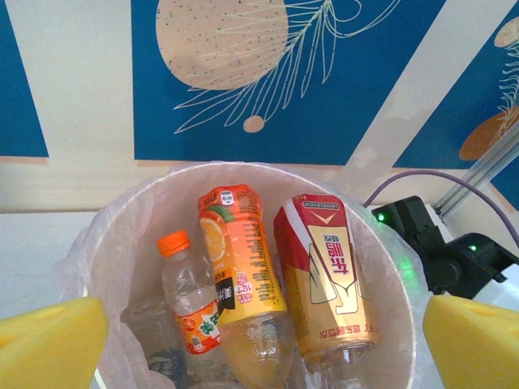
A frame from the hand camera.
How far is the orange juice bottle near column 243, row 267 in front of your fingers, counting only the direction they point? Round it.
15 cm
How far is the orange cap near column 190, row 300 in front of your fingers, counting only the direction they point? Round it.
15 cm
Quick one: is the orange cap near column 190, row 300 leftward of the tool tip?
yes
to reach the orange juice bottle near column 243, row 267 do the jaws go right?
no
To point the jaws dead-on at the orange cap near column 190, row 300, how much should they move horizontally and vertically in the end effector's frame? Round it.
left: 7 cm; down: 14 cm
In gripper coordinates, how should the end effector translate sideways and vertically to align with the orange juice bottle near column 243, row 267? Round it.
left: 2 cm; down: 11 cm
